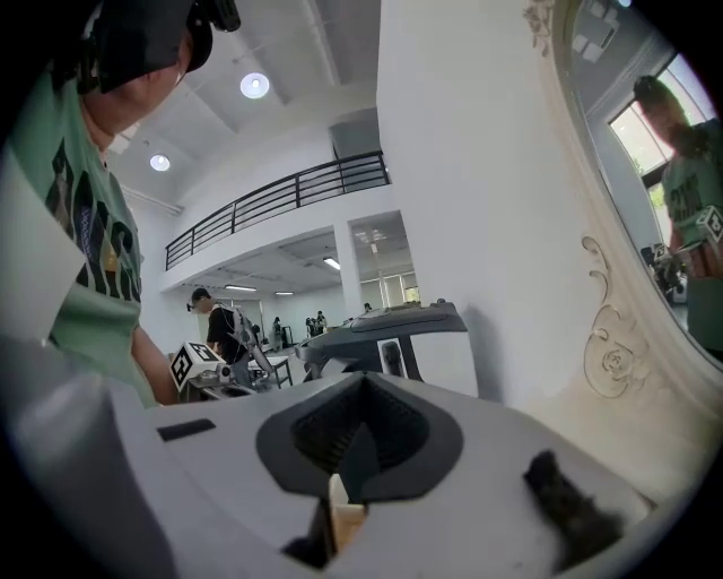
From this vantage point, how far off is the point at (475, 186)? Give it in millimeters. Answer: ~508 millimeters
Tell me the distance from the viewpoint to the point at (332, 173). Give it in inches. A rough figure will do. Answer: ~106 inches
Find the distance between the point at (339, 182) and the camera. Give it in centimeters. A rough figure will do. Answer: ~269 centimeters
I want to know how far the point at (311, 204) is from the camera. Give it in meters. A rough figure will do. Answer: ~2.51 meters
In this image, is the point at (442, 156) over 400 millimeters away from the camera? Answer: yes
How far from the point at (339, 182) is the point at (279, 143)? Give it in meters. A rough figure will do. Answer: ~2.06 meters
